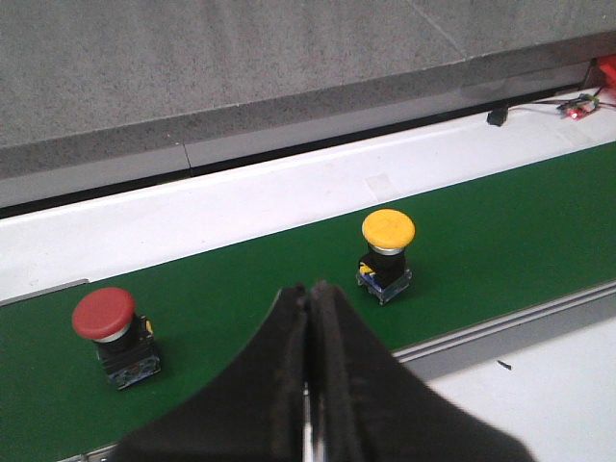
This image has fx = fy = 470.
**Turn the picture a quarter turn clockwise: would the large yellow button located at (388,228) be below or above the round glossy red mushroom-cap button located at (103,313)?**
below

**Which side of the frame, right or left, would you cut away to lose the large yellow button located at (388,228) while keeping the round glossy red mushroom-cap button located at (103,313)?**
right

